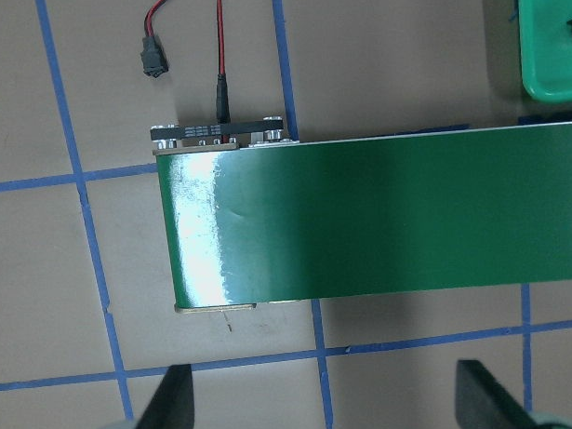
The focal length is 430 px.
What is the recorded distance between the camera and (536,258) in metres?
0.406

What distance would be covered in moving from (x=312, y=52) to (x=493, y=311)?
35.3 cm

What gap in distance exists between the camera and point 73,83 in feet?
1.488

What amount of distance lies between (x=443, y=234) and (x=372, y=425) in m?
0.269

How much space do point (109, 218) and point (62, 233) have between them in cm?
5.6

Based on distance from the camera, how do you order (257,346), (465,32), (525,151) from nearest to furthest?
1. (525,151)
2. (465,32)
3. (257,346)

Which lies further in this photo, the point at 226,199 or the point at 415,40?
the point at 415,40

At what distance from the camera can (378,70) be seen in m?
0.449

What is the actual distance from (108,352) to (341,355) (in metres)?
0.275

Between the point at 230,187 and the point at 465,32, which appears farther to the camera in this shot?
the point at 465,32

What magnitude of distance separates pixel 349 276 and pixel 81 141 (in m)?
0.317

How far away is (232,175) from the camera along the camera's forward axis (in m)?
0.395

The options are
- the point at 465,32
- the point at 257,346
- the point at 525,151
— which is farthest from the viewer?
the point at 257,346

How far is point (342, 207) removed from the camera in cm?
40.0

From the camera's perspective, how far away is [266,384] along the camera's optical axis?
515mm

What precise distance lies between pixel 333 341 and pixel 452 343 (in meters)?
0.139

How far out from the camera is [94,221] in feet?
1.575

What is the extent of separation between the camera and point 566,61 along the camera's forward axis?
442 millimetres

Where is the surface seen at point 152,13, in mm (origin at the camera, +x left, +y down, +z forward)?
(136, -204, 438)

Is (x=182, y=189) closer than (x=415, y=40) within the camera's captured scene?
Yes

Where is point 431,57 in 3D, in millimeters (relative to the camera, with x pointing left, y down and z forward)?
(-150, -162, 446)

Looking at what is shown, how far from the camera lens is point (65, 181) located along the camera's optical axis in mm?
472

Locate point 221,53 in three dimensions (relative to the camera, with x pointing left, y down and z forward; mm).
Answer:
(66, -166, 446)
